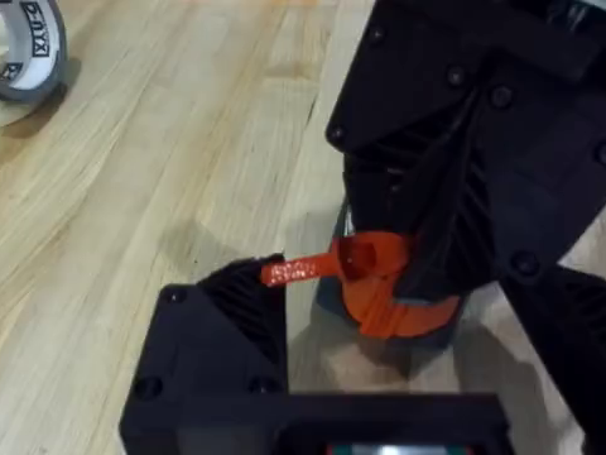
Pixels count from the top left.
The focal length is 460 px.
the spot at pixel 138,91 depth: 37 centimeters.
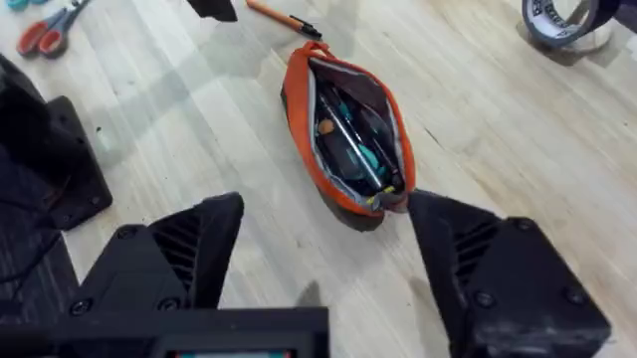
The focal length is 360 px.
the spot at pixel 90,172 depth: 47 centimeters.
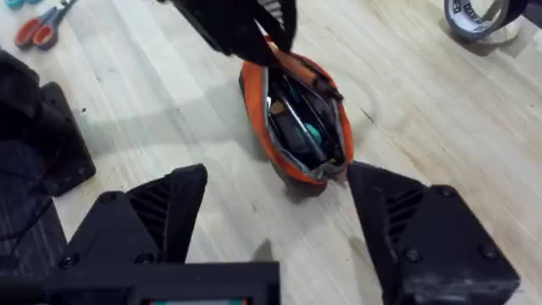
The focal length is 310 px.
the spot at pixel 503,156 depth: 41 centimeters.
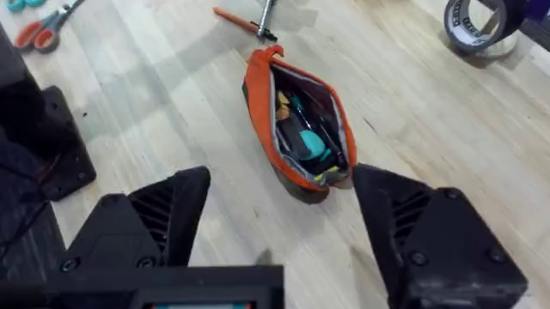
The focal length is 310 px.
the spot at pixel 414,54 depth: 52 centimeters.
